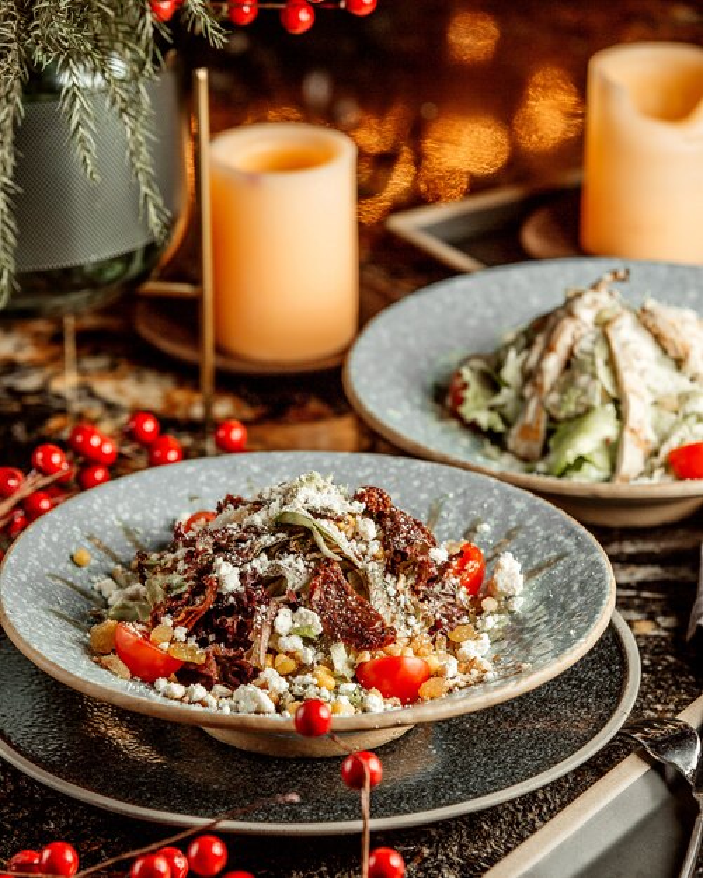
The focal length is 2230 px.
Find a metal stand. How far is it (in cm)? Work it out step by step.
Position in the image: (205, 255)
Edge pixels: (199, 68), (205, 452)
Size in the image = sqrt((205 - 199)^2 + (452 - 68)^2) = 384 px
Physical size: about 19.6 cm
Distance from the camera = focal length * physical size / size in the image = 2230 * 19.6 / 384 = 113.8 cm
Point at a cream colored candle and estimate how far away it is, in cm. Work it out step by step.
Position in the image: (284, 241)
Edge pixels: (281, 124), (286, 362)
Size in the image = sqrt((286 - 281)^2 + (362 - 124)^2) = 238 px
Physical size: about 12.8 cm
Distance from the camera = focal length * physical size / size in the image = 2230 * 12.8 / 238 = 119.9 cm
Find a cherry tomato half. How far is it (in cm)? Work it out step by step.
Position in the image: (394, 676)
Edge pixels: (357, 673), (428, 678)
Size in the image = sqrt((428 - 357)^2 + (678 - 673)^2) = 71 px
Physical size: about 2.8 cm
Distance from the camera = focal length * physical size / size in the image = 2230 * 2.8 / 71 = 87.9 cm
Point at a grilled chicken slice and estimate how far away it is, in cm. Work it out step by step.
Position in the image: (554, 365)
Edge pixels: (514, 453), (601, 279)
Size in the image = sqrt((601 - 514)^2 + (453 - 279)^2) = 195 px
Physical size: about 9.3 cm
Distance from the camera = focal length * physical size / size in the image = 2230 * 9.3 / 195 = 106.4 cm
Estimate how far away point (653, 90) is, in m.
1.295
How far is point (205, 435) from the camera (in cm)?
115.1
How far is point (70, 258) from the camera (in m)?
1.058
